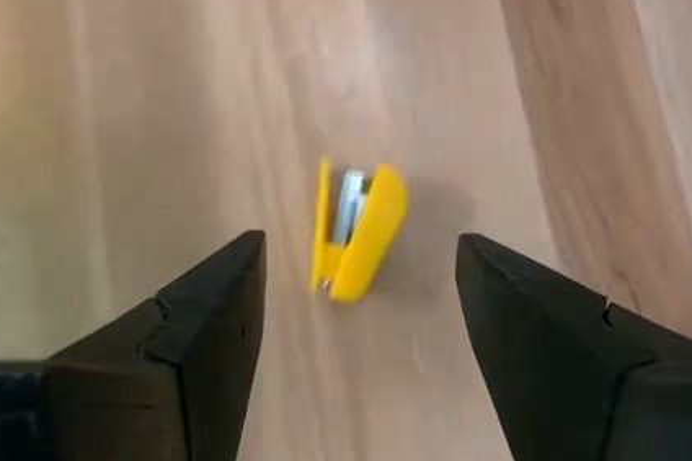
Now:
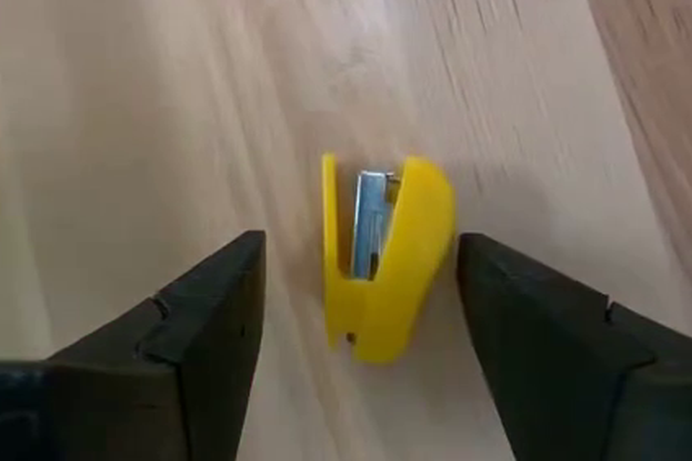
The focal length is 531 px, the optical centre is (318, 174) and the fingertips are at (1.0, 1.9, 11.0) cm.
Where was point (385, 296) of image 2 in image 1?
[355, 257]
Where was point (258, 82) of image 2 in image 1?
[279, 107]
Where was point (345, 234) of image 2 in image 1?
[331, 215]
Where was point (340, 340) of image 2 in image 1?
[320, 283]
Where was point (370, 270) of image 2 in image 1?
[346, 239]
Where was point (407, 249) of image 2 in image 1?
[373, 226]
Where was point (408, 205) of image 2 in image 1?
[377, 197]
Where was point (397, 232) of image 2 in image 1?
[367, 215]
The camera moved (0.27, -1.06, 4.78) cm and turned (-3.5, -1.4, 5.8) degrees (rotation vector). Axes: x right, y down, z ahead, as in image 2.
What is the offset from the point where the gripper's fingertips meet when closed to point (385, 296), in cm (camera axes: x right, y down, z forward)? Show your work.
Match in image 1: (355, 257)
Lens distortion: small
Corrected for the turn = (355, 257) rotated by (3.5, 1.4, -5.8) degrees = (374, 219)
Disparity in y = 219 - 296 = -77 px
Pixels from centre = 219 - 174 = 45 px
Depth = (focal length × move down - pixels from centre × move ahead) / disparity = (531 × (-1.06) - 45 × 4.78) / (-77) = (-562.86 - 215.1) / (-77) = -777.96 / (-77) = 10.1 cm
Right of the camera = (x - centre x) × depth / focal length = (385 - 318) × 10.1 / 531 = 1.3 cm
Down from the camera = (y - centre y) × depth / focal length = (296 - 174) × 10.1 / 531 = 2.3 cm
Offset = (right, down, depth) - fingertips = (1.3, 2.3, 10.1) - (1.0, 1.9, 11.0) = (0.3, 0.4, -0.9) cm
Between the fingers? yes
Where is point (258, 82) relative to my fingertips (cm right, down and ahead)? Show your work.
Match in image 1: (279, 107)
Lens distortion: small
Corrected for the turn = (279, 107) rotated by (3.5, 1.4, -5.8) degrees = (283, 78)
Disparity in x = 283 - 258 = 25 px
Pixels from centre = 283 - 318 = -35 px
Depth = (focal length × move right - pixels from centre × move ahead) / disparity = (531 × 0.27 - (-35) × 4.78) / 25 = (143.37 - (-167.3)) / 25 = 310.67 / 25 = 12.4 cm
Right of the camera = (x - centre x) × depth / focal length = (258 - 318) × 12.4 / 531 = -1.4 cm
Down from the camera = (y - centre y) × depth / focal length = (82 - 174) × 12.4 / 531 = -2.1 cm
Offset = (right, down, depth) - fingertips = (-1.4, -2.1, 12.4) - (1.0, 1.9, 11.0) = (-2.4, -4.0, 1.4) cm
Between the fingers? no
